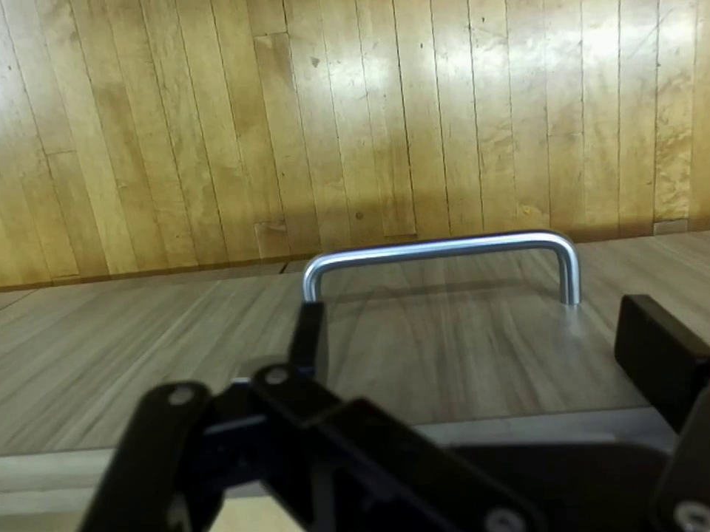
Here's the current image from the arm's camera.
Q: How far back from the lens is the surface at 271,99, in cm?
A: Looks like 86.6 centimetres.
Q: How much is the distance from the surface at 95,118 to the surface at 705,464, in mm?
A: ~985 millimetres
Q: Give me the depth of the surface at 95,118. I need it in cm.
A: The depth is 89.9 centimetres.
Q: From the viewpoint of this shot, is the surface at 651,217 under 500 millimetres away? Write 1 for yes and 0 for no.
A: 0
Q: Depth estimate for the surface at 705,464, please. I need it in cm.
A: Approximately 8.1 centimetres.
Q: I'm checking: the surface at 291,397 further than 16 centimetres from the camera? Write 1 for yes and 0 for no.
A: 0
